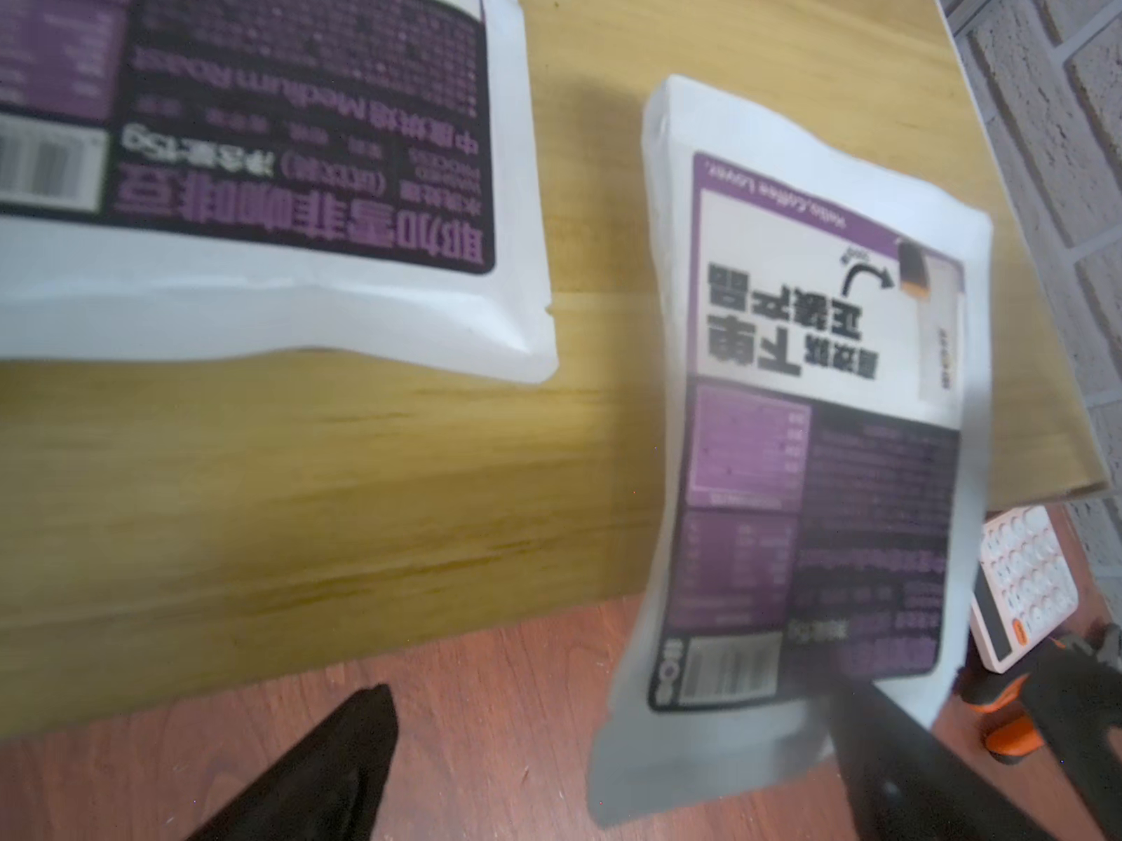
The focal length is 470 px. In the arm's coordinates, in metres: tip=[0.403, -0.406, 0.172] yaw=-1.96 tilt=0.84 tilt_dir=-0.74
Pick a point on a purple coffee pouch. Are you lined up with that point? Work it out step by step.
Purple coffee pouch: pixel (814, 451)
Where the gripper would land if lowered vertically: (506, 636)
Offset right in the image ≈ 0.033 m
Offset up in the image ≈ 0.045 m
Image right, in the arm's axes = (cos(yaw), sin(yaw)) = (cos(-1.96), sin(-1.96)) = (-0.379, -0.925)
Image up, in the arm's axes = (-sin(yaw), cos(yaw)) = (0.925, -0.379)
Move = offset right × image right + offset up × image up = 0.033 × (-0.379, -0.925) + 0.045 × (0.925, -0.379) = (0.029, -0.048) m
Goal = tip + move = (0.403, -0.406) + (0.029, -0.048) = (0.432, -0.454) m
Length of the move = √(0.029² + (-0.048)²) = 0.056 m
Lined up (within 0.02 m)? 0.056 ≥ 0.02, so no
